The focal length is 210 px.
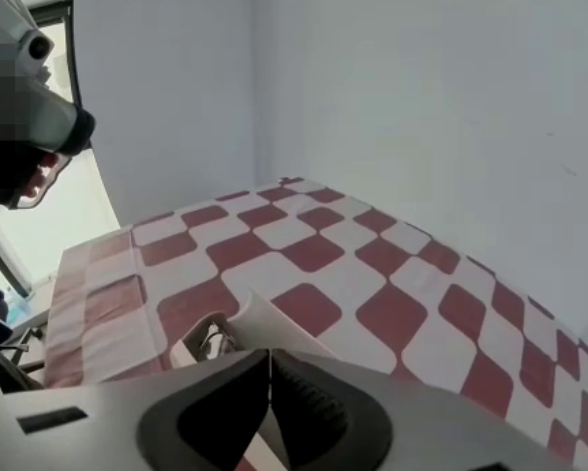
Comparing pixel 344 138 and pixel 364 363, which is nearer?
pixel 364 363

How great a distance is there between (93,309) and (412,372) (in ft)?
1.19

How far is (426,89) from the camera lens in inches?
25.83

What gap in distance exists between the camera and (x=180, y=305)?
20.5 cm

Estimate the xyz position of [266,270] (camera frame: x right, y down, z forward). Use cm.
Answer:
(-3.6, 4.7, 26.6)

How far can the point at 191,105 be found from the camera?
999 millimetres

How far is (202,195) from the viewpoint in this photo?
4.316 ft

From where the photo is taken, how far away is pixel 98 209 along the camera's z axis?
1.03m

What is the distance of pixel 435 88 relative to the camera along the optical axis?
2.067 ft

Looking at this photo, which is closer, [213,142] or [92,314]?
[92,314]

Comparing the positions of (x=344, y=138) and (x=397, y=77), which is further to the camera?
(x=344, y=138)

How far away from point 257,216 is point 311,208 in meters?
0.12

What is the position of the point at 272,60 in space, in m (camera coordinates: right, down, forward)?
(-0.105, -1.072, 1.046)

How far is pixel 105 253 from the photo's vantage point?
0.26 m

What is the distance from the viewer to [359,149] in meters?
0.96

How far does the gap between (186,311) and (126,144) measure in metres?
1.13

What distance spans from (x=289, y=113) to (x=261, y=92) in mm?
300

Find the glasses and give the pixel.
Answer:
[214,341]
